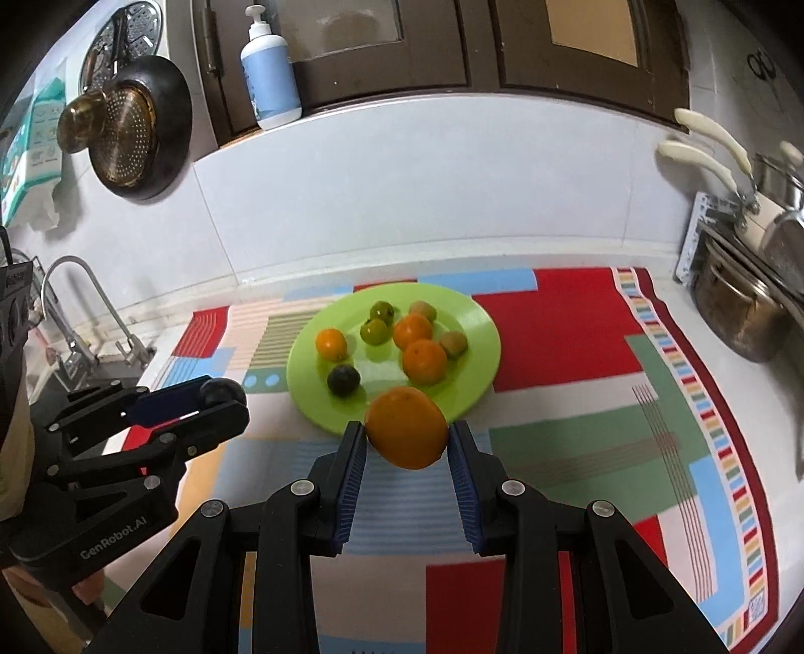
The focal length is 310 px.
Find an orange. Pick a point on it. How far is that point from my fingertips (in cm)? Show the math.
Where the fingertips would meet: pixel (409, 431), depth ≈ 12.9 cm
Orange: pixel (406, 427), depth ≈ 11.4 cm
Forward = object depth - fingertip depth = 11.4 - 12.9 = -1.5 cm
Right of the fingertips ≈ -0.1 cm
Down from the fingertips ≈ -0.6 cm
Straight-line distance = √(forward² + right² + down²) = √((-1.5)² + (-0.1)² + (-0.6)²) = 1.6 cm
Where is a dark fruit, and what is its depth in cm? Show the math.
Pixel: (341, 380)
Opposite edges: (331, 392), (354, 368)
Apparent size = √((354 - 331)² + (392 - 368)²) = 33 px
Physical size ≈ 3.1 cm
Depth = focal length · physical size / apparent size = 310 · 3.1 / 33 = 29.1 cm
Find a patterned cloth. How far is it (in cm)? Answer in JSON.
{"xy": [601, 403], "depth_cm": 24.5}
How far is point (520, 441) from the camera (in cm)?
23.5
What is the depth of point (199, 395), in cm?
13.8
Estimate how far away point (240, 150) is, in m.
0.284
